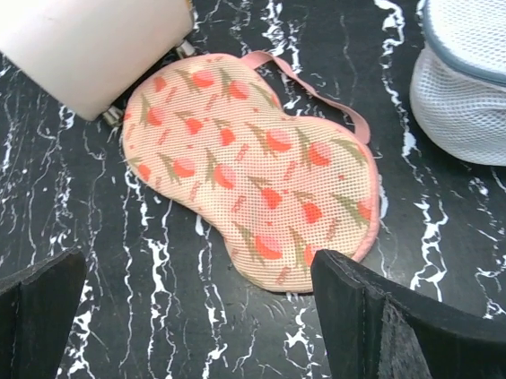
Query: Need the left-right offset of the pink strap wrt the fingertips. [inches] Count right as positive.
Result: +2.4
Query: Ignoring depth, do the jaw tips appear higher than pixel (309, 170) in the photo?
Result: no
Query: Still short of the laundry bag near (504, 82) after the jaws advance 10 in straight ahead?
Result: no
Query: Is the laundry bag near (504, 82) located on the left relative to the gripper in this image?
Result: no
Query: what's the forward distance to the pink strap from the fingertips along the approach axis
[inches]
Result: 14.6
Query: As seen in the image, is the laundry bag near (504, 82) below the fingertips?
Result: no
